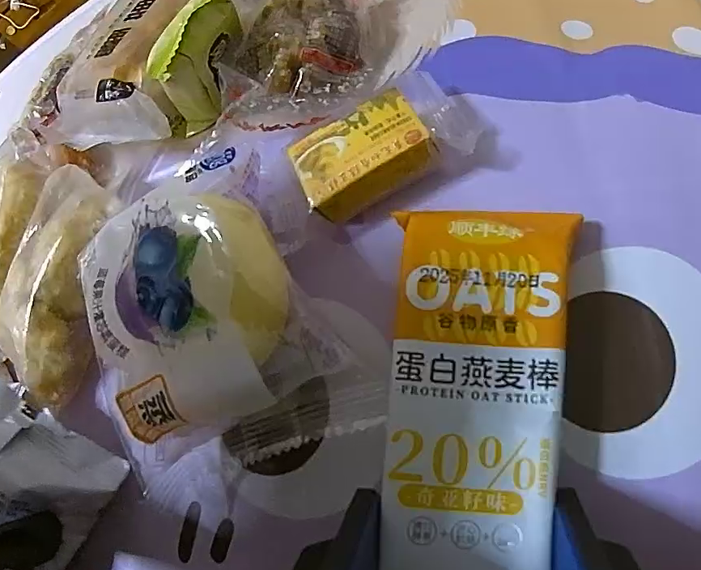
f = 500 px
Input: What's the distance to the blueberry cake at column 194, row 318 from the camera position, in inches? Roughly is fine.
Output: The camera is separated from the blueberry cake at column 194, row 318 by 5 in.
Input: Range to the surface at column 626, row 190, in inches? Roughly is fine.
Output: Looking through the camera, the surface at column 626, row 190 is about 5 in away.
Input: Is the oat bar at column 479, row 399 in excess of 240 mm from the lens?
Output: Nope
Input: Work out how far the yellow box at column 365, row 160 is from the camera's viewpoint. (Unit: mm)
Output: The camera is separated from the yellow box at column 365, row 160 by 146 mm.
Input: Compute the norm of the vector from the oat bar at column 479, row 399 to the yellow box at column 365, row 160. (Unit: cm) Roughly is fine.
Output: From the oat bar at column 479, row 399 to the yellow box at column 365, row 160 it is 8 cm.
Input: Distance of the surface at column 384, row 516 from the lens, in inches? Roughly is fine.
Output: The distance between the lens and the surface at column 384, row 516 is 4 in.
